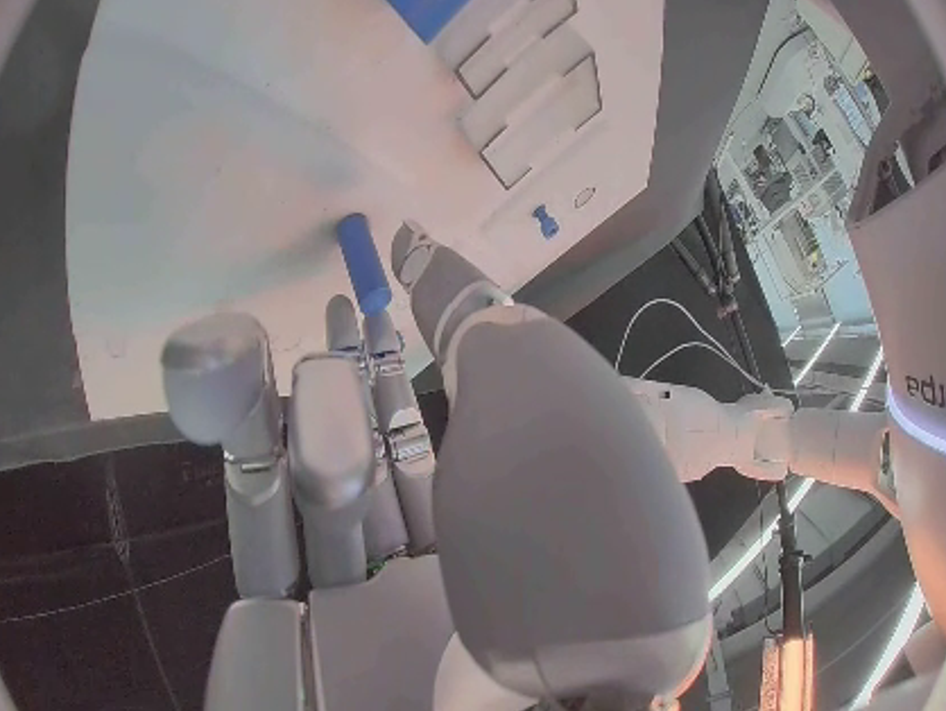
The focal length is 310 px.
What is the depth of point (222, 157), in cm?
8.1
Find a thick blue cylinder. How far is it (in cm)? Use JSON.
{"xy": [354, 236], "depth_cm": 13.5}
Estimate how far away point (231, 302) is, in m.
0.133
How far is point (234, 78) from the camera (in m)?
0.065
